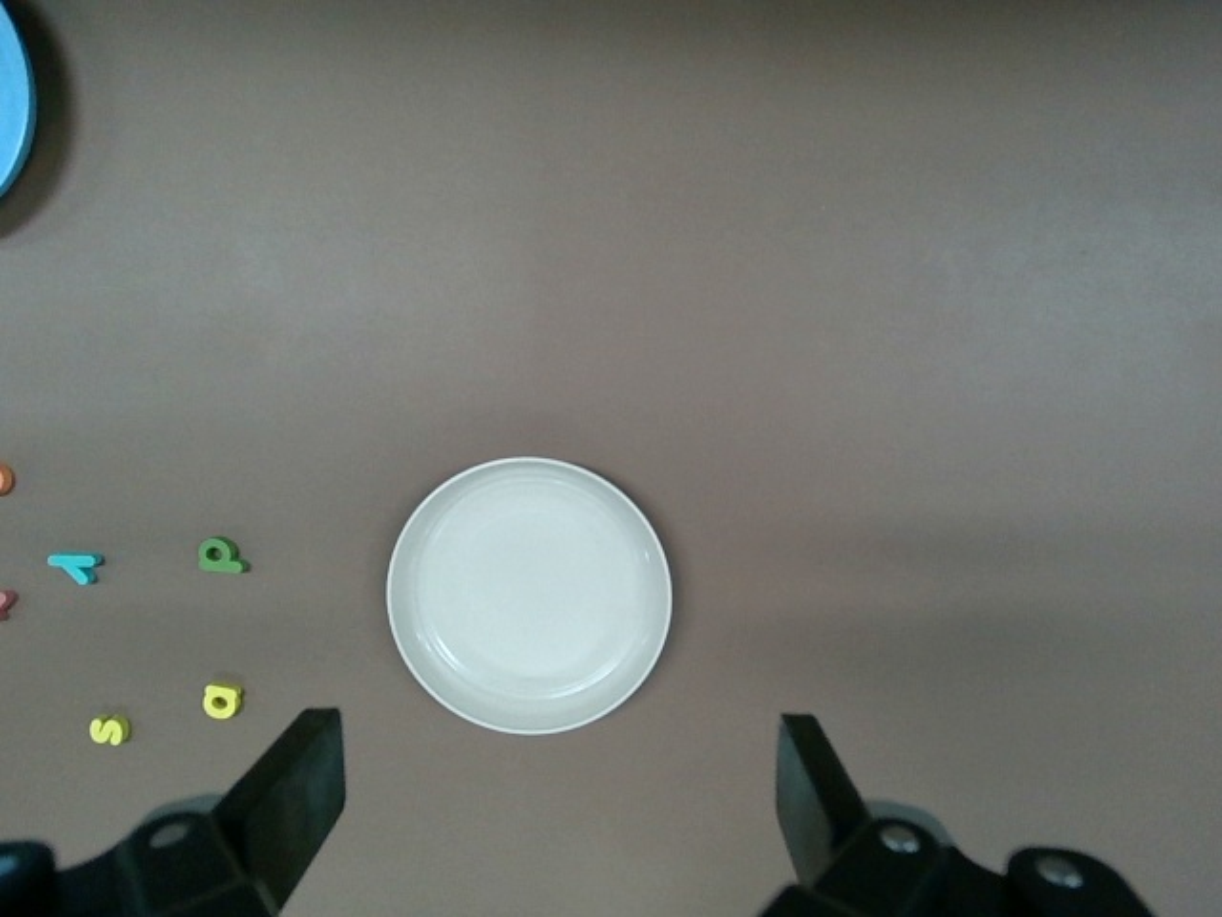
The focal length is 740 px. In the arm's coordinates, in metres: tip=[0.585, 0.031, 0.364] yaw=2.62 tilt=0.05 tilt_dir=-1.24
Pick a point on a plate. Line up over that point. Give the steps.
Plate: at (527, 583)
Where the gripper would land: (614, 505)
Offset right in the picture ≈ -0.063 m
Offset up in the picture ≈ -0.058 m
Picture right, in the arm's axes = (cos(yaw), sin(yaw)) = (cos(2.62), sin(2.62)) = (-0.867, 0.498)
Picture up, in the arm's axes = (-sin(yaw), cos(yaw)) = (-0.498, -0.867)
Move = offset right · picture right + offset up · picture up = -0.063 · (-0.867, 0.498) + (-0.058) · (-0.498, -0.867) = (0.084, 0.019) m
New position = tip + move = (0.585, 0.031) + (0.084, 0.019) = (0.669, 0.050) m
Distance to move = √(0.084² + 0.019²) = 0.086 m
Already lined up (within 0.02 m)? 0.086 ≥ 0.02, so no
